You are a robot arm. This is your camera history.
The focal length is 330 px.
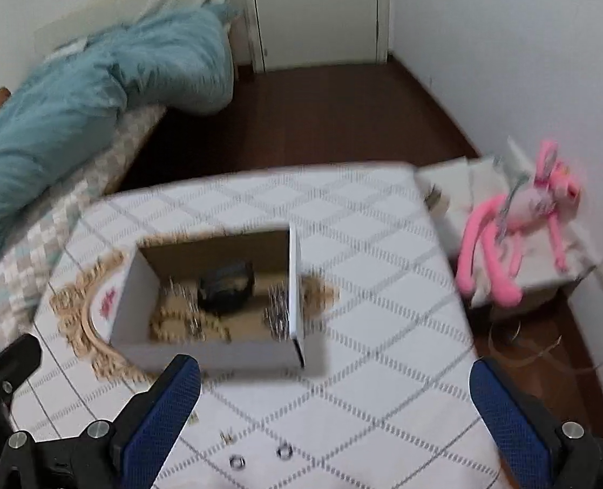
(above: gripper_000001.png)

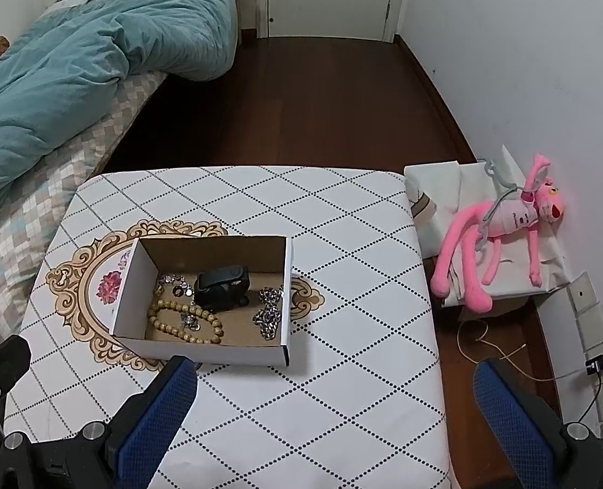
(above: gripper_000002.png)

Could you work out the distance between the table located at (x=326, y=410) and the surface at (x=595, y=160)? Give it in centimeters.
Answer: 73.8 cm
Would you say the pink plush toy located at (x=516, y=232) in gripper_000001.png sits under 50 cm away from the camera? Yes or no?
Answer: no
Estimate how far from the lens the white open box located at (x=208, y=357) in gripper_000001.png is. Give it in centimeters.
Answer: 27.1 cm
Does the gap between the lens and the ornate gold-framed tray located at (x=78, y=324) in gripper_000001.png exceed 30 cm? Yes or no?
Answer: yes
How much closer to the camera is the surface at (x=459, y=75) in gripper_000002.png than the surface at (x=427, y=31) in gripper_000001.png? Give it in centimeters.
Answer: 18.1 cm
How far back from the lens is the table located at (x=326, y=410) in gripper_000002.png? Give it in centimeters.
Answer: 30.9 cm
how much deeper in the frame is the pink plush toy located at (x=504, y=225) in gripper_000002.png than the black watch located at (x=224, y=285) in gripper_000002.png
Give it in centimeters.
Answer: 35.5 cm
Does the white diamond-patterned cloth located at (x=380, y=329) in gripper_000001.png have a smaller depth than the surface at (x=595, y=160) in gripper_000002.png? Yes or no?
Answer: yes
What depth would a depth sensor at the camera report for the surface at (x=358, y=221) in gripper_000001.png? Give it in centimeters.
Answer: 41.6 cm
